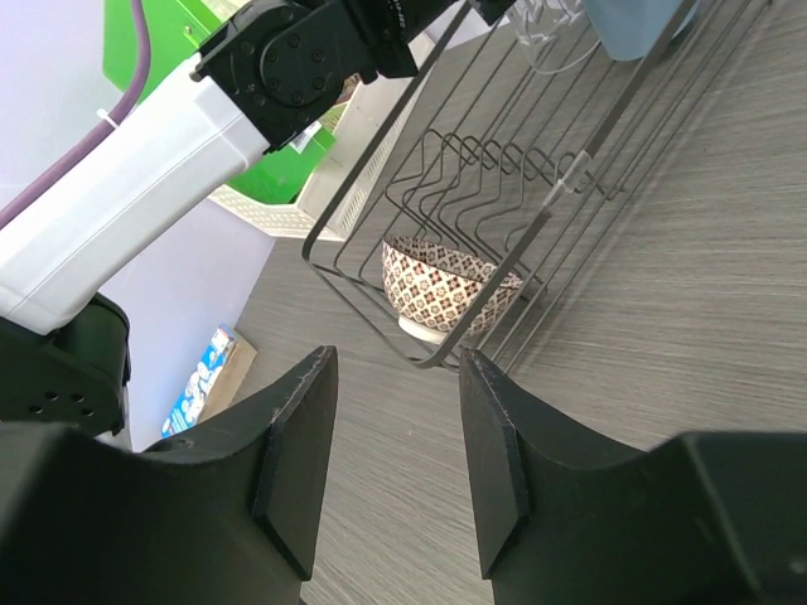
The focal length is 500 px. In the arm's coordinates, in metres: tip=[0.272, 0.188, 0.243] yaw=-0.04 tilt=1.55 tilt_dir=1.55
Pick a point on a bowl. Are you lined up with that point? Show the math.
Bowl: pixel (433, 280)
Spot straight below the gripper: (664, 515)
Error right in the picture ≈ -0.068 m
Error up in the picture ≈ 0.140 m
Picture right, in the arm's axes = (cos(yaw), sin(yaw)) = (cos(-0.04), sin(-0.04)) = (0.999, -0.040)
Picture up, in the arm's axes = (-sin(yaw), cos(yaw)) = (0.040, 0.999)
Move = error right · picture right + error up · picture up = -0.068 · (0.999, -0.040) + 0.140 · (0.040, 0.999) = (-0.062, 0.143) m
Target = tip + move = (0.272, 0.188) + (-0.062, 0.143) = (0.210, 0.331) m
Length of the move = √((-0.062)² + 0.143²) = 0.156 m
Lined up (within 0.02 m)? 0.156 ≥ 0.02, so no
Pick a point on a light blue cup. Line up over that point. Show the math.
Light blue cup: pixel (628, 25)
Spot straight below the gripper: (664, 515)
Error right in the picture ≈ 0.106 m, after correcting for the viewing angle (in raw pixels, the point is left of the landing spot)
Error up in the picture ≈ 0.338 m
Picture right, in the arm's axes = (cos(yaw), sin(yaw)) = (cos(-0.04), sin(-0.04)) = (0.999, -0.040)
Picture up, in the arm's axes = (-sin(yaw), cos(yaw)) = (0.040, 0.999)
Move = error right · picture right + error up · picture up = 0.106 · (0.999, -0.040) + 0.338 · (0.040, 0.999) = (0.119, 0.333) m
Target = tip + move = (0.272, 0.188) + (0.119, 0.333) = (0.391, 0.521) m
Length of the move = √(0.119² + 0.333²) = 0.354 m
Lined up before the move (within 0.02 m)? 0.354 ≥ 0.02, so no
